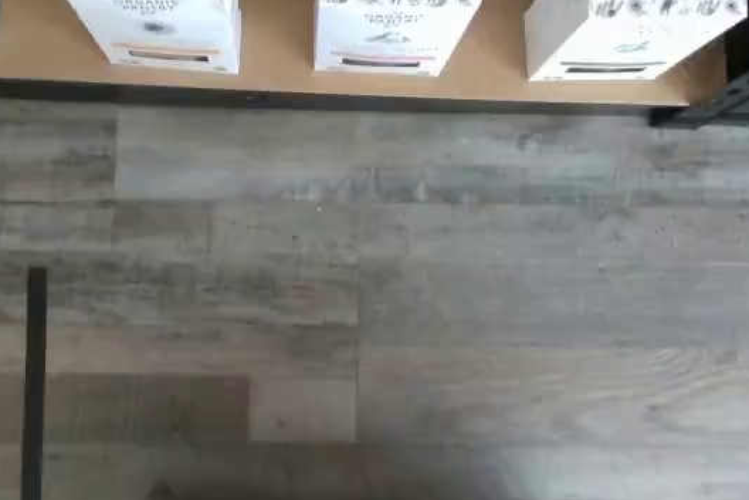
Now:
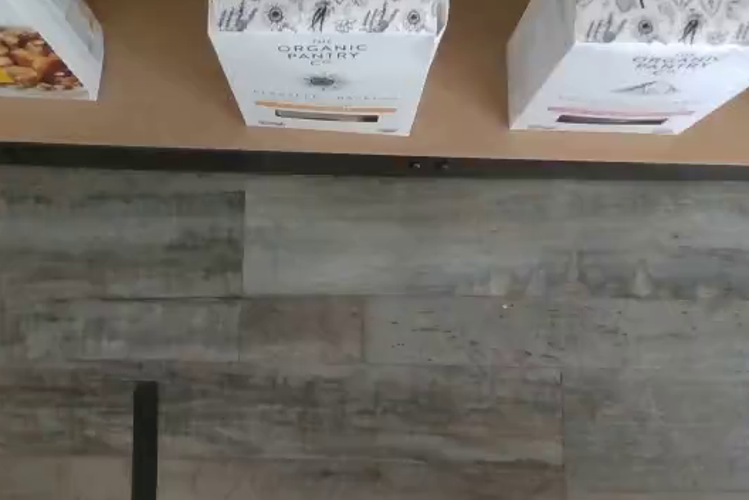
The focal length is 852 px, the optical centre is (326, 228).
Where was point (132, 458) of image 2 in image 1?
[26, 325]
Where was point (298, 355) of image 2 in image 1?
[158, 246]
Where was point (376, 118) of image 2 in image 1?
[207, 58]
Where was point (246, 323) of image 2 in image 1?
[117, 222]
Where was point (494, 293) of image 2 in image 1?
[311, 199]
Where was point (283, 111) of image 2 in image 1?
[134, 51]
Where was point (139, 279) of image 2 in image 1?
[31, 187]
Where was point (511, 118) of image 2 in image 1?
[314, 61]
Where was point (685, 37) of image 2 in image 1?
[394, 0]
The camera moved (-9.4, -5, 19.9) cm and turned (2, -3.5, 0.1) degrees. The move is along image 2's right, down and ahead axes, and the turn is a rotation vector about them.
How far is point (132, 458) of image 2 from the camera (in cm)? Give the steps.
In image 1: (26, 325)
Lens distortion: small
With the camera's turn undone = (26, 325) rotated by (-2, 3.5, -0.1) degrees = (82, 354)
Disparity in y = 354 - 458 = -104 px
Pixels from centre = 354 - 228 = 126 px
Depth = (focal length × move down - pixels from centre × move ahead) / disparity = (852 × (-5) - 126 × 19.9) / (-104) = (-4260 - 2507.4) / (-104) = -6767.4 / (-104) = 65.1 cm
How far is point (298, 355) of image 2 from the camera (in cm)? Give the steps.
In image 1: (158, 246)
Lens distortion: small
With the camera's turn undone = (158, 246) rotated by (-2, 3.5, -0.1) degrees = (211, 276)
Disparity in x = 211 - 298 = -87 px
Pixels from centre = 211 - 326 = -115 px
Depth = (focal length × move right - pixels from centre × move ahead) / disparity = (852 × (-9.4) - (-115) × 19.9) / (-87) = (-8008.8 - (-2288.5)) / (-87) = -5720.3 / (-87) = 65.8 cm
